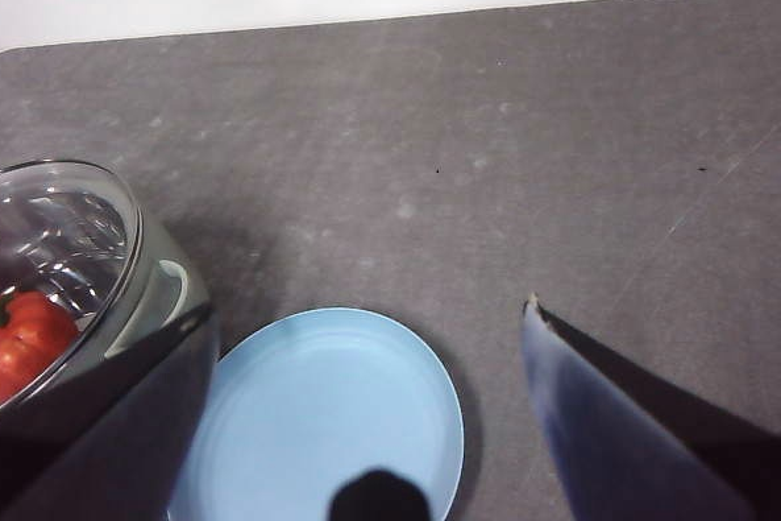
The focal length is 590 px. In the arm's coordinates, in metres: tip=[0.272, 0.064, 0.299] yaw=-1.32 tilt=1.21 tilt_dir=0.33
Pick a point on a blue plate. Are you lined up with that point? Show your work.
Blue plate: at (335, 395)
Where the gripper would land, going straight down: below the picture
Error right in the picture ≈ -0.074 m
Error up in the picture ≈ 0.144 m
Picture right, in the arm's axes = (cos(yaw), sin(yaw)) = (cos(-1.32), sin(-1.32)) = (0.248, -0.969)
Picture up, in the arm's axes = (-sin(yaw), cos(yaw)) = (0.969, 0.248)
Move = error right · picture right + error up · picture up = -0.074 · (0.248, -0.969) + 0.144 · (0.969, 0.248) = (0.121, 0.107) m
New position = tip + move = (0.272, 0.064) + (0.121, 0.107) = (0.393, 0.171) m
Length of the move = √(0.121² + 0.107²) = 0.162 m
Lined up (within 0.02 m)? 0.162 ≥ 0.02, so no
